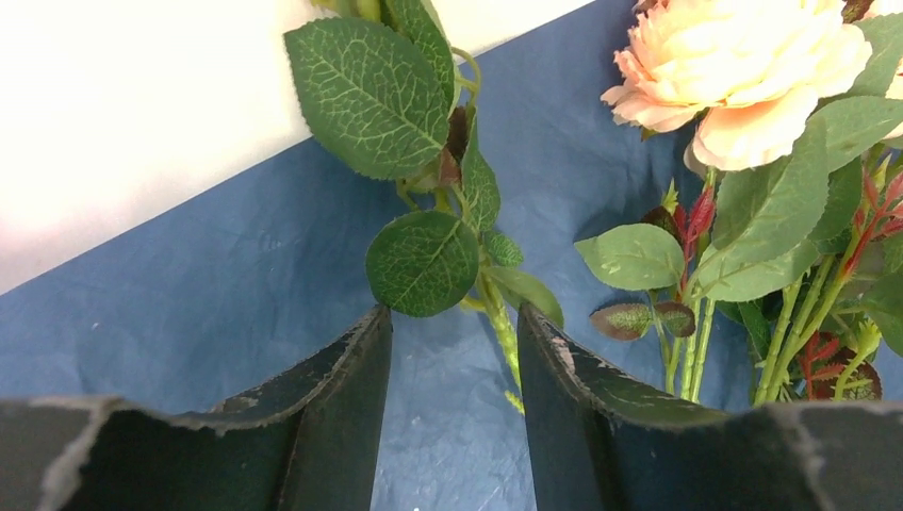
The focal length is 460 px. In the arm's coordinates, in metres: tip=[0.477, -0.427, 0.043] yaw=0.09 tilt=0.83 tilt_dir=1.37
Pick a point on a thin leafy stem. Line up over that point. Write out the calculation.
Thin leafy stem: pixel (498, 313)
Where the gripper would land: (433, 300)
Offset right in the image: about 0.020 m
Offset up in the image: about -0.003 m
Image right, in the arm's axes = (cos(yaw), sin(yaw)) = (cos(0.09), sin(0.09)) = (0.996, 0.090)
Image up, in the arm's axes = (-sin(yaw), cos(yaw)) = (-0.090, 0.996)
Move = offset right * image right + offset up * image up = 0.020 * (0.996, 0.090) + (-0.003) * (-0.090, 0.996) = (0.020, -0.001) m
New position = tip + move = (0.477, -0.427) + (0.020, -0.001) = (0.497, -0.428) m
Distance to move = sqrt(0.020^2 + (-0.001)^2) = 0.02002 m
Already lined up (within 0.02 m)? 0.02002 >= 0.02, so no
